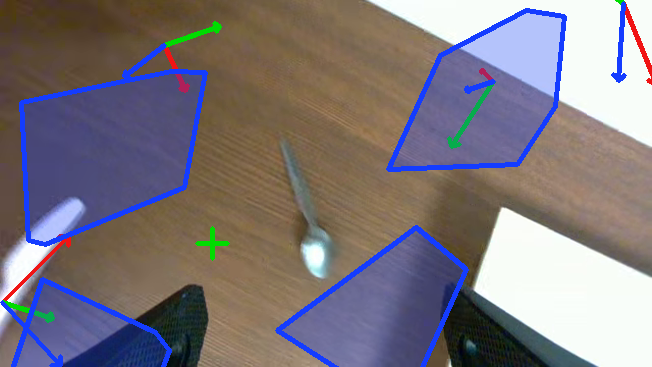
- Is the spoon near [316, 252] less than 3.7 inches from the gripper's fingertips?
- no
